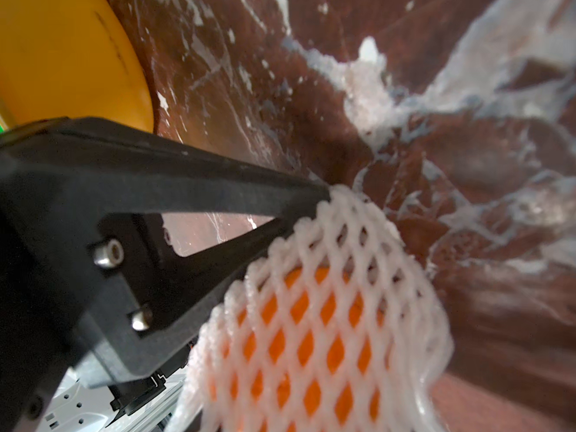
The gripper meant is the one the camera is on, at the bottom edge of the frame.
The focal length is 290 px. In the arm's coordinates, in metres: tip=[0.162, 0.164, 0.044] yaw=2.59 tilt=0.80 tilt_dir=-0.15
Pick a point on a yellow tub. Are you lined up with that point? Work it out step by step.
Yellow tub: at (58, 58)
Spot straight below the gripper: (377, 325)
Error right in the image: about -0.147 m
Error up in the image: about 0.073 m
Image right, in the arm's axes = (cos(yaw), sin(yaw)) = (cos(2.59), sin(2.59)) = (-0.852, 0.524)
Image up, in the arm's axes = (-sin(yaw), cos(yaw)) = (-0.524, -0.852)
Move = error right * image right + error up * image up = -0.147 * (-0.852, 0.524) + 0.073 * (-0.524, -0.852) = (0.087, -0.139) m
New position = tip + move = (0.162, 0.164) + (0.087, -0.139) = (0.249, 0.025) m
Distance to move = sqrt(0.087^2 + (-0.139)^2) = 0.164 m
Lined up (within 0.02 m)? 0.164 >= 0.02, so no
